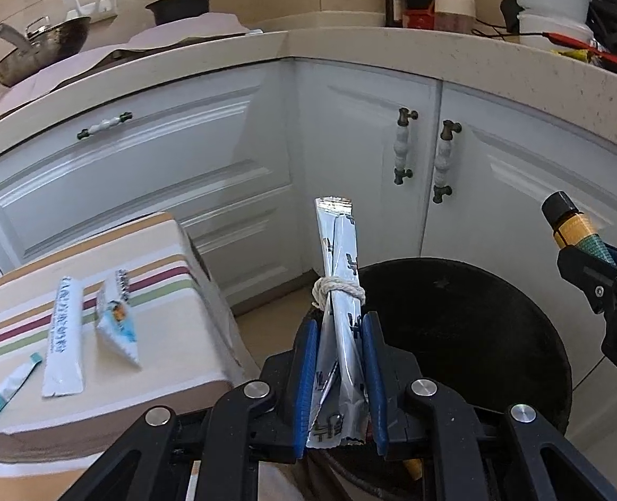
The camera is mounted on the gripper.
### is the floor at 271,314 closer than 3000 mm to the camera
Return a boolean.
true

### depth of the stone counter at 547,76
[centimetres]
21 cm

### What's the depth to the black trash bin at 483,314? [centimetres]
34 cm

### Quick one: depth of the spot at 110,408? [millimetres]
171 mm

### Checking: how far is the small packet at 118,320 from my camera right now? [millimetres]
198 mm

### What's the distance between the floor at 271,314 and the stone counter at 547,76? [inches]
37 in

